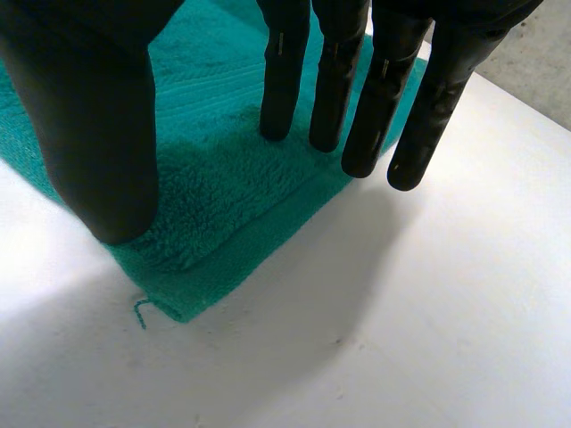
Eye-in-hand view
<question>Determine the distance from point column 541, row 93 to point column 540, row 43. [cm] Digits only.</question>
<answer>6.6</answer>
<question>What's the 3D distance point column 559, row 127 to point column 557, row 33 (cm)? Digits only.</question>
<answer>12.2</answer>
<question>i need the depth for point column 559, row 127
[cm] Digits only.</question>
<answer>48.3</answer>
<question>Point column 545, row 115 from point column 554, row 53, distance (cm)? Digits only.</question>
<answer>8.1</answer>
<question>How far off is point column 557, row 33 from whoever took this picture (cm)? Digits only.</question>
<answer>45.8</answer>
